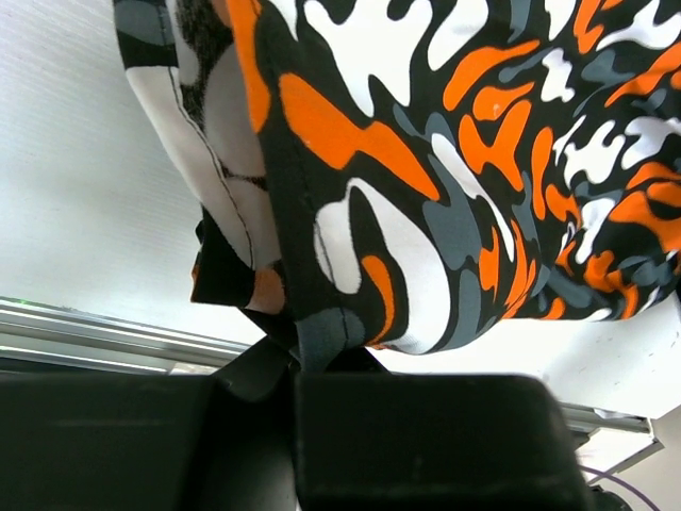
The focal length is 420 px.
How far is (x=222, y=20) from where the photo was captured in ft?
0.29

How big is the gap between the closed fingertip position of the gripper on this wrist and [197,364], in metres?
0.18

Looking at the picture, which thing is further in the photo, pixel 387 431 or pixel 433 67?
pixel 433 67

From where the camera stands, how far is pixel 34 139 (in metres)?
0.18

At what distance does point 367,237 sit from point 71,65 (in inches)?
5.89

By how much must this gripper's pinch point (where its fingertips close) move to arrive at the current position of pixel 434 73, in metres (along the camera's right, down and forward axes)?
(0.055, -0.105, 0.046)

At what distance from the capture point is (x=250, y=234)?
0.10 meters

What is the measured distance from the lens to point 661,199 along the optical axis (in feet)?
0.96

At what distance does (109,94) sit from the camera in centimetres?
17.7

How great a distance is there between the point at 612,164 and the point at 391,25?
0.20 m

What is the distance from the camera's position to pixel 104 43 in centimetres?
16.5

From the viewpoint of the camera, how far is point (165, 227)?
0.23 meters

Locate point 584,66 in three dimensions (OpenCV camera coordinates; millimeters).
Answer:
(143, -108, 228)

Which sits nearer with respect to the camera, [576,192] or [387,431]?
[387,431]

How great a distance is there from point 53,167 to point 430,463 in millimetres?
222

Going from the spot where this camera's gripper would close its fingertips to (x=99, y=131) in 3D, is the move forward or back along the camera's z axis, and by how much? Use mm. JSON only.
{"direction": "forward", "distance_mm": 37}

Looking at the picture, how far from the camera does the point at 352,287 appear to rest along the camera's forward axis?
0.10 m

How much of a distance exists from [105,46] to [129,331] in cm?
17.7

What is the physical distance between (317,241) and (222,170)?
2.8 cm

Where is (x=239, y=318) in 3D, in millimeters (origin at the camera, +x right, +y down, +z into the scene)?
(-65, 43, 287)

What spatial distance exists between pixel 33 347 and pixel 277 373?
10.16 inches

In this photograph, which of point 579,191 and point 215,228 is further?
point 579,191

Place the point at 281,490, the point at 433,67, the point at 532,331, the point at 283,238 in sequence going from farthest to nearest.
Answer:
the point at 532,331 > the point at 433,67 > the point at 283,238 > the point at 281,490

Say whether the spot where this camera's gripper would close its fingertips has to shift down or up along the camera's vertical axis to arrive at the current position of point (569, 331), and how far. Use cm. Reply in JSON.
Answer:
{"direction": "down", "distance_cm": 5.9}

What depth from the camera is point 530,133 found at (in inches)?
9.53

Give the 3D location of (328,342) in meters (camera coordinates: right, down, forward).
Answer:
(-0.001, 0.019, 0.092)

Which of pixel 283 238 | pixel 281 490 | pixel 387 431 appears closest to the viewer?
pixel 387 431
